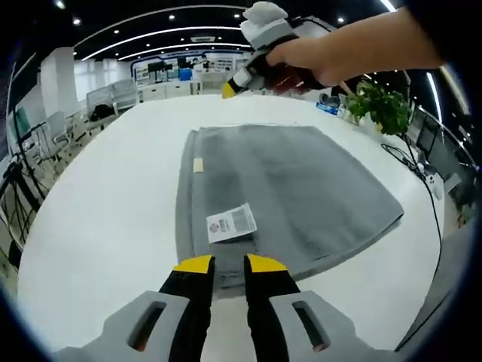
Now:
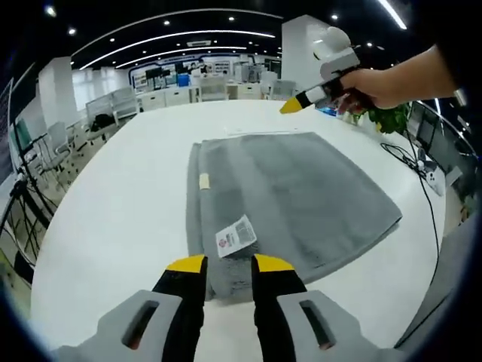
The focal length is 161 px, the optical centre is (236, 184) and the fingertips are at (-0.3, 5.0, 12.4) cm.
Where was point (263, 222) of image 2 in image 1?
[261, 209]
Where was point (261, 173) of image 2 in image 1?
[259, 161]
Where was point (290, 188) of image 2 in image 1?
[288, 177]
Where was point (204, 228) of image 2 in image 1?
[194, 211]
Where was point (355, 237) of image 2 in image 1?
[357, 230]
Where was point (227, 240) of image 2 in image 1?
[219, 226]
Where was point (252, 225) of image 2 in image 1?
[253, 214]
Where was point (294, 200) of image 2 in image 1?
[292, 189]
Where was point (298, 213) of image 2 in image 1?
[297, 202]
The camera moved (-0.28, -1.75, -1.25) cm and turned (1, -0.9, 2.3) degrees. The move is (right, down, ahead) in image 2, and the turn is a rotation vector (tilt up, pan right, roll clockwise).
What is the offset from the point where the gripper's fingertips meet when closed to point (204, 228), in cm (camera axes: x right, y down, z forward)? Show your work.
Match in image 1: (194, 211)
Lens distortion: too large to triangulate
Depth ≈ 19.4 cm
Right of the camera ≈ -4.0 cm
Down from the camera ≈ 5.6 cm
From the fingertips = (right, down, depth) - fingertips = (-4.0, 5.6, 19.4) - (-0.3, 5.0, 12.4) = (-3.7, 0.6, 7.0) cm
Between the fingers? no
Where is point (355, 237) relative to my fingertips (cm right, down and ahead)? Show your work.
Match in image 1: (357, 230)
Lens distortion: too large to triangulate
Depth ≈ 17.3 cm
Right of the camera ≈ 17.1 cm
Down from the camera ≈ 7.6 cm
From the fingertips = (right, down, depth) - fingertips = (17.1, 7.6, 17.3) - (-0.3, 5.0, 12.4) = (17.4, 2.6, 4.9) cm
Between the fingers? no
